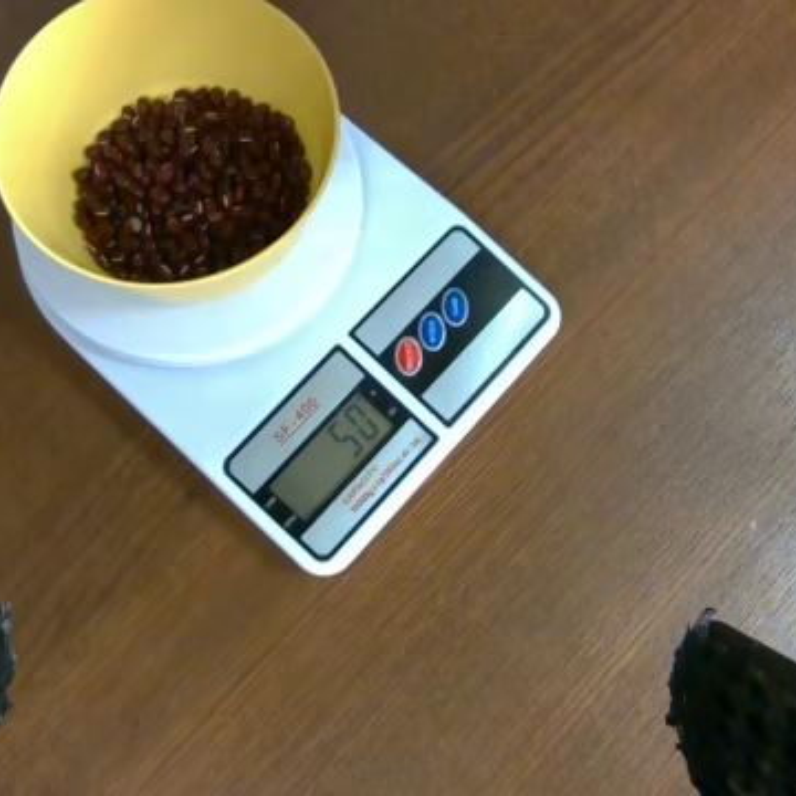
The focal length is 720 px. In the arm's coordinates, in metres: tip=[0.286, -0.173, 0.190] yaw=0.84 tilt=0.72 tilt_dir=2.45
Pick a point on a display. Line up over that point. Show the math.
Display: pixel (354, 432)
Spot straight below the gripper: (362, 613)
Gap right in the picture ≈ -0.004 m
Gap up in the picture ≈ 0.070 m
Picture right, in the arm's axes = (cos(yaw), sin(yaw)) = (cos(0.84), sin(0.84)) = (0.667, 0.745)
Picture up, in the arm's axes = (-sin(yaw), cos(yaw)) = (-0.745, 0.667)
Move = gap right × picture right + gap up × picture up = -0.004 × (0.667, 0.745) + 0.070 × (-0.745, 0.667) = (-0.055, 0.044) m
New position = tip + move = (0.286, -0.173) + (-0.055, 0.044) = (0.231, -0.129) m
Distance to move = √((-0.055)² + 0.044²) = 0.070 m
Lined up to begin with (within 0.02 m)? 0.070 ≥ 0.02, so no
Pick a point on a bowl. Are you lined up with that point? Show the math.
Bowl: pixel (122, 51)
Spot straight below the gripper: (362, 613)
Gap right in the picture ≈ -0.093 m
Gap up in the picture ≈ 0.208 m
Picture right, in the arm's axes = (cos(yaw), sin(yaw)) = (cos(0.84), sin(0.84)) = (0.667, 0.745)
Picture up, in the arm's axes = (-sin(yaw), cos(yaw)) = (-0.745, 0.667)
Move = gap right × picture right + gap up × picture up = -0.093 × (0.667, 0.745) + 0.208 × (-0.745, 0.667) = (-0.217, 0.069) m
New position = tip + move = (0.286, -0.173) + (-0.217, 0.069) = (0.069, -0.104) m
Distance to move = √((-0.217)² + 0.069²) = 0.228 m
Lined up (within 0.02 m)? 0.228 ≥ 0.02, so no
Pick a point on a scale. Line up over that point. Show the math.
Scale: pixel (315, 383)
Spot straight below the gripper: (362, 613)
Gap right in the picture ≈ -0.019 m
Gap up in the picture ≈ 0.089 m
Picture right, in the arm's axes = (cos(yaw), sin(yaw)) = (cos(0.84), sin(0.84)) = (0.667, 0.745)
Picture up, in the arm's axes = (-sin(yaw), cos(yaw)) = (-0.745, 0.667)
Move = gap right × picture right + gap up × picture up = -0.019 × (0.667, 0.745) + 0.089 × (-0.745, 0.667) = (-0.079, 0.045) m
New position = tip + move = (0.286, -0.173) + (-0.079, 0.045) = (0.207, -0.128) m
Distance to move = √((-0.079)² + 0.045²) = 0.091 m
Lined up to begin with (within 0.02 m)? 0.091 ≥ 0.02, so no
